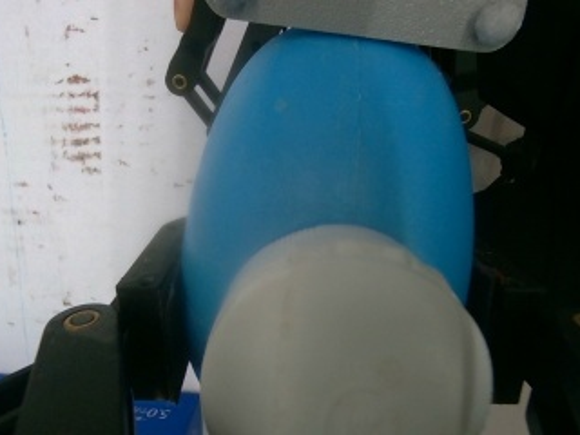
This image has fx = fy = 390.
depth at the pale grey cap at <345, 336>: 53 mm
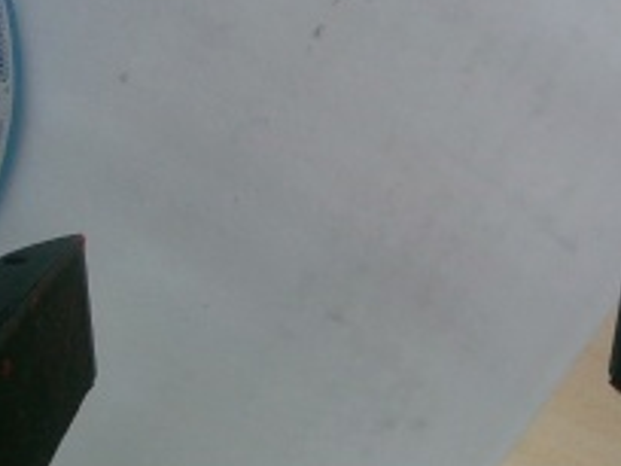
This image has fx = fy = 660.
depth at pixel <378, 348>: 237 mm
